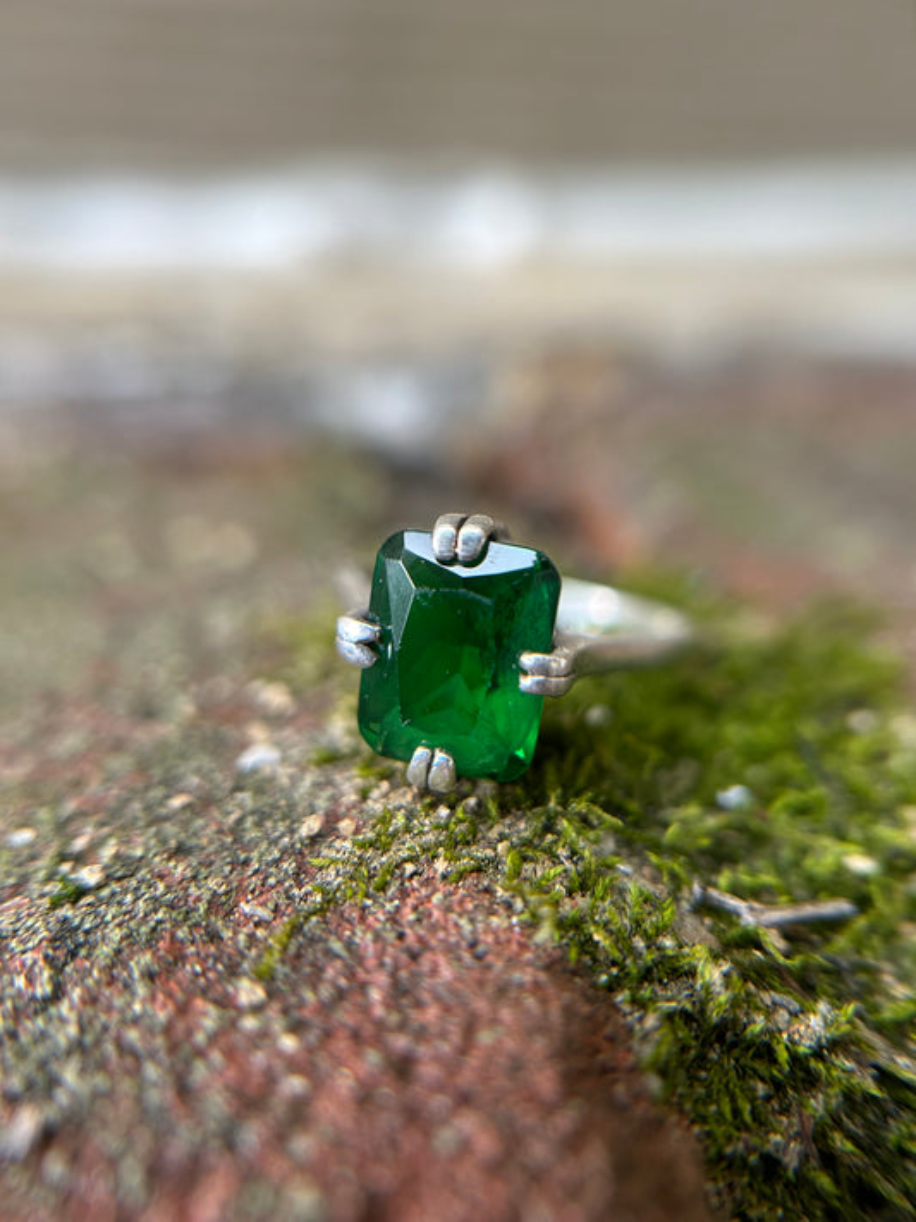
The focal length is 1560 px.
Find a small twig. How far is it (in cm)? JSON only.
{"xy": [774, 910], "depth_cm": 7.2}
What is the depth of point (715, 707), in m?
0.09
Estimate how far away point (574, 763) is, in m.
0.07
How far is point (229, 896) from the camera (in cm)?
6.8
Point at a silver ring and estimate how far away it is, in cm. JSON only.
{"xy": [482, 648], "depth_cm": 7.1}
